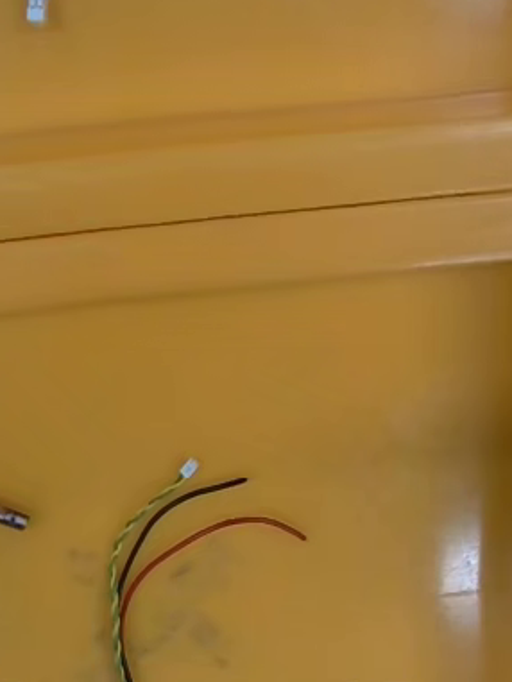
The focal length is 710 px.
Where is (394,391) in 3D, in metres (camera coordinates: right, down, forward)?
(0.045, 0.017, 0.236)

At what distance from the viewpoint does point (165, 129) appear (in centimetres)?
19.7

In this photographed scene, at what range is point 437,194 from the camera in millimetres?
154

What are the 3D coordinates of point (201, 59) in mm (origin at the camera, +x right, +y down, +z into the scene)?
(-15, -78, 197)

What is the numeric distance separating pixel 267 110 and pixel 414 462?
12.5 centimetres

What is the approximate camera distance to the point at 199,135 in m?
0.193

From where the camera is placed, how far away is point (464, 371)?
238 millimetres

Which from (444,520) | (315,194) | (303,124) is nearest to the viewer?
(315,194)

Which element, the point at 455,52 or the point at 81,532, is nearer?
the point at 455,52

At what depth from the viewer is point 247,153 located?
14.6 centimetres

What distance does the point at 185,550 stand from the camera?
24.2cm

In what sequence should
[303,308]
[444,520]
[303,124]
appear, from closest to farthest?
1. [303,124]
2. [303,308]
3. [444,520]

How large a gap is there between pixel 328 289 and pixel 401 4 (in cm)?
8.2

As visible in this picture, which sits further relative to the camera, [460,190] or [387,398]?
[387,398]

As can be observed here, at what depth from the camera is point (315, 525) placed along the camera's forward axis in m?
0.247

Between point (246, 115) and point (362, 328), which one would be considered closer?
point (246, 115)

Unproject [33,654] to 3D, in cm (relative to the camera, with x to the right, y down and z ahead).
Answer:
(-8.0, 11.4, 24.5)

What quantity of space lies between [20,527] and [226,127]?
0.464 feet

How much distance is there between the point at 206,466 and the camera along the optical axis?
0.765ft

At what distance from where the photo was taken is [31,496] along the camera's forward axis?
0.227 meters

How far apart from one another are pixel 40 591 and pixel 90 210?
15.4cm

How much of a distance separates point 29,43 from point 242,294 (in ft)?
0.304

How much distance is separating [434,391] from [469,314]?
0.090 feet
